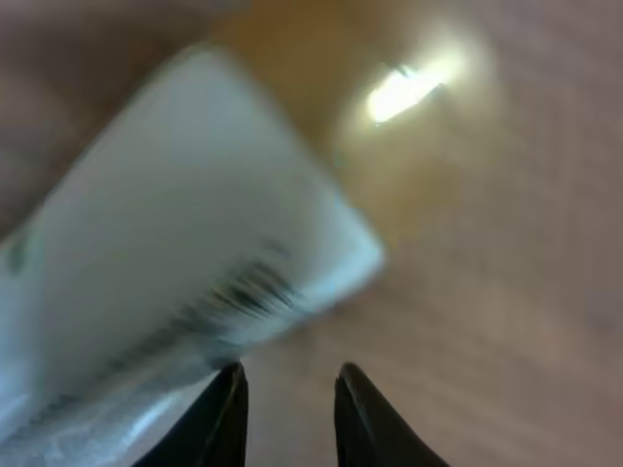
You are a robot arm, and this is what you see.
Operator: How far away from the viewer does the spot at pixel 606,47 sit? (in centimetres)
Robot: 11.2 cm
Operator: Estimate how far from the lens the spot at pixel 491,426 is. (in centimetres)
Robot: 13.9 cm
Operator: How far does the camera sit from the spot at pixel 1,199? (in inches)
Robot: 3.6 in
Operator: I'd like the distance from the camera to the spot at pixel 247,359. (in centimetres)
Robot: 11.4 cm
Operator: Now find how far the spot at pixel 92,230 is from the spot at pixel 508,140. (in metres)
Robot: 0.104 m
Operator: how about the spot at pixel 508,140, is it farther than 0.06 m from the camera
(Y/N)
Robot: Y
